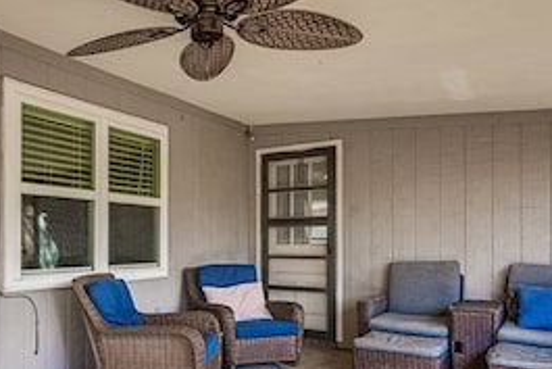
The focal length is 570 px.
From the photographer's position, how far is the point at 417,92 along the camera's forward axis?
5369 mm

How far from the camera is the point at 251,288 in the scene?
520cm

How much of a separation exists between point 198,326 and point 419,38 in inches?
93.6

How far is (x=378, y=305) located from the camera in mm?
5454

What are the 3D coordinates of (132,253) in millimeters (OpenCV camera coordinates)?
(-1224, 582, 4692)

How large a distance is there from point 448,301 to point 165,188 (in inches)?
109

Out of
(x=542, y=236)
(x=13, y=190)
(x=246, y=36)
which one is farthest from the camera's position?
(x=542, y=236)

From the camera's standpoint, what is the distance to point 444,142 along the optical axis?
6146 millimetres

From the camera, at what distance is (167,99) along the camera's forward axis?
5206mm

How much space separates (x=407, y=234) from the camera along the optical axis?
6.12 metres

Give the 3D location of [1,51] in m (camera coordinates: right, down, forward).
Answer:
(-1.74, -0.86, 3.44)

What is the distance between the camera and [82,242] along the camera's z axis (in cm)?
412

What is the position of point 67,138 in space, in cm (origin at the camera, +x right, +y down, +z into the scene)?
(-153, -34, 401)

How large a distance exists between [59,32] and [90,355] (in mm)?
2330

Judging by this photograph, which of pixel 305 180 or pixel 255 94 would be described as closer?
pixel 255 94

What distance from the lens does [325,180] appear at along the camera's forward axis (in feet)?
21.0

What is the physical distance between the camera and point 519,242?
5.85 meters

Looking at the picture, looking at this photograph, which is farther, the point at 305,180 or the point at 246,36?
the point at 305,180

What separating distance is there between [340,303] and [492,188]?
1.76m

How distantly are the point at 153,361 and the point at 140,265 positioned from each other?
146 centimetres

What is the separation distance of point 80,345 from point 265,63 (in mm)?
2474

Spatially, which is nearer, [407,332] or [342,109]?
[407,332]

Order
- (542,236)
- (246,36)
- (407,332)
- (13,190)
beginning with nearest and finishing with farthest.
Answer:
(246,36) < (13,190) < (407,332) < (542,236)
